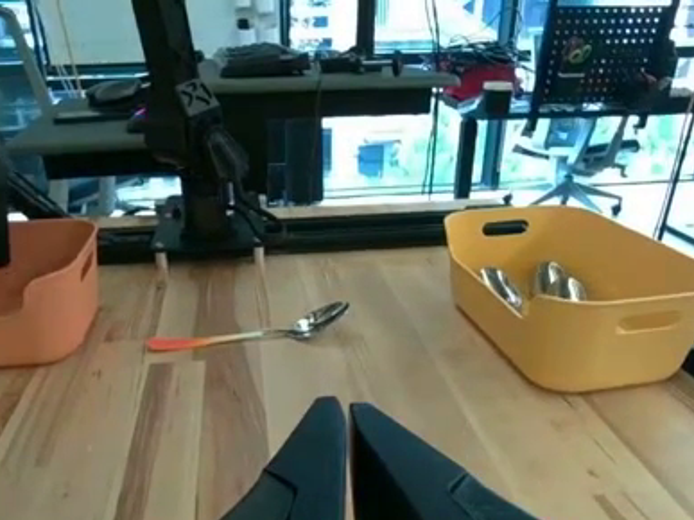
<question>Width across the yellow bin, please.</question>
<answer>Looks like 8.2 inches.</answer>
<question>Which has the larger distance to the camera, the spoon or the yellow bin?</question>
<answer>That would be the spoon.</answer>
